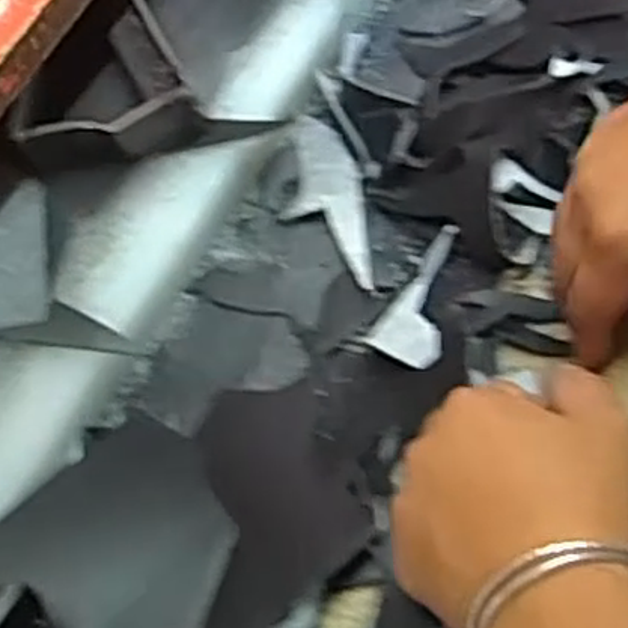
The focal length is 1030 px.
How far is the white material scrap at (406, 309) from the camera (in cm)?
48.2
